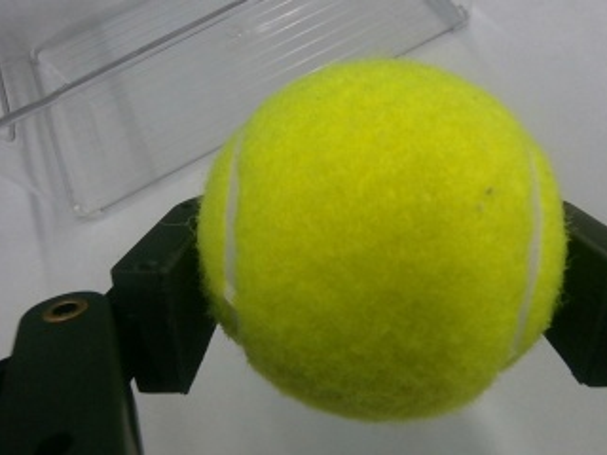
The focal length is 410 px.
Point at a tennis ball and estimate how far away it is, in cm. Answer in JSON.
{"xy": [382, 236], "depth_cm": 6.1}
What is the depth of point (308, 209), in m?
0.06
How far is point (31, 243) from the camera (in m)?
0.23
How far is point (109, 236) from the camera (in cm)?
22.1
